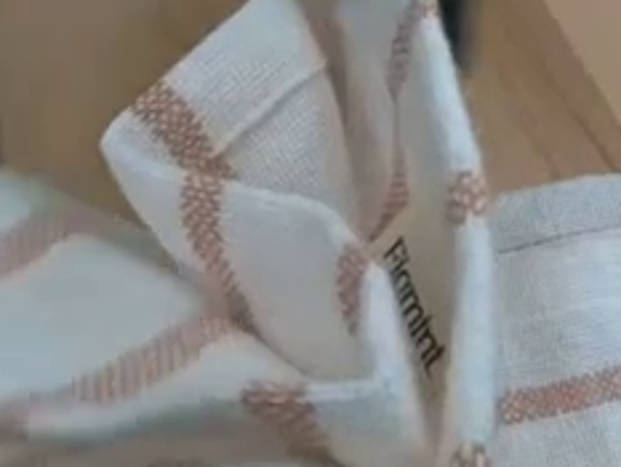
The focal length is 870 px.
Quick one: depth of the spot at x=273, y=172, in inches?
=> The camera is 5.2in from the spot at x=273, y=172.
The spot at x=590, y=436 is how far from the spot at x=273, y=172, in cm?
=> Just about 8.3cm.
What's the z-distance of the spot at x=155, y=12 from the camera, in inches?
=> It's 8.7in away.
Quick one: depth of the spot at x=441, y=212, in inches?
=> Somewhere near 4.7in.
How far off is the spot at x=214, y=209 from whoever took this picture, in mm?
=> Its depth is about 125mm.
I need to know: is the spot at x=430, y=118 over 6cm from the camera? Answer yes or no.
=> Yes.
